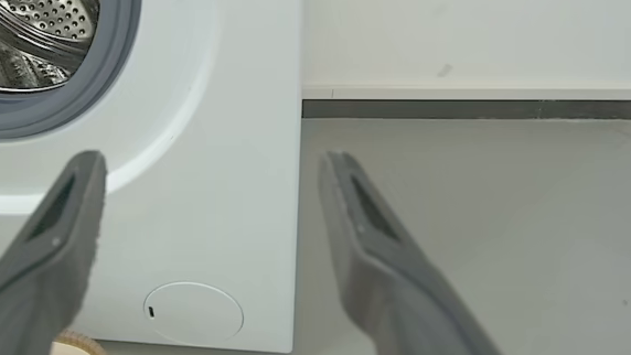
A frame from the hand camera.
- What is the distance between the camera and the spot at [238, 121] (cm)?
- About 46.9 cm from the camera.
- The spot at [611, 238]: less than 43 cm from camera?
- no
- If you stretched a string from the spot at [519, 139] straight to the spot at [238, 121], how long would it be (cm)?
- 81.0 cm or so.
